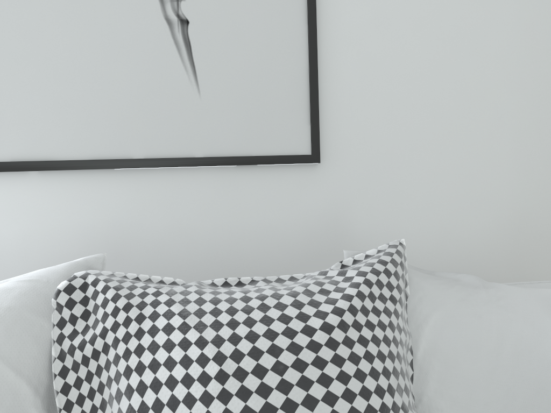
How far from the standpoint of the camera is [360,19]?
111 centimetres

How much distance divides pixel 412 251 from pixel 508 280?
298mm

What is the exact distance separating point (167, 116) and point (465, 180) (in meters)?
0.75

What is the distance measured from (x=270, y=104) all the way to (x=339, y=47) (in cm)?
21

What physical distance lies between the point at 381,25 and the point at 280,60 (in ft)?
0.88

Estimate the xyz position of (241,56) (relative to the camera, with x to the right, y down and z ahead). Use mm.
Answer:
(-73, -327, 1038)

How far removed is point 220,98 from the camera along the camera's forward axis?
1031mm

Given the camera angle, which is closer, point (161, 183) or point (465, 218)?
point (161, 183)

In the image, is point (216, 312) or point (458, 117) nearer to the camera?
point (216, 312)

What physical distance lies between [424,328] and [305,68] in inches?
24.9

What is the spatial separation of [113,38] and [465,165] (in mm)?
876

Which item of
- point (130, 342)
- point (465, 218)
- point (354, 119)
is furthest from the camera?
point (465, 218)

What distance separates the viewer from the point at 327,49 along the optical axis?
1095 mm

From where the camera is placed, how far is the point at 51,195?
0.97 meters

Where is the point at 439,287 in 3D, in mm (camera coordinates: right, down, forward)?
(259, 129, 754)

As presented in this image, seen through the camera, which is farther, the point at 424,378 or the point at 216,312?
the point at 424,378

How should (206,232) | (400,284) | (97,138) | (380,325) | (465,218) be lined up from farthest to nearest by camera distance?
(465,218) → (206,232) → (97,138) → (400,284) → (380,325)

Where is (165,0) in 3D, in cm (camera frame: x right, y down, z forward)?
(-23, -43, 99)

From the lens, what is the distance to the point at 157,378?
57cm

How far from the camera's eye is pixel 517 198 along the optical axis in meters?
1.25

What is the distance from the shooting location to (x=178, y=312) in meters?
0.63

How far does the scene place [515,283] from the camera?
1.01 metres

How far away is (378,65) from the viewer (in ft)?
3.71
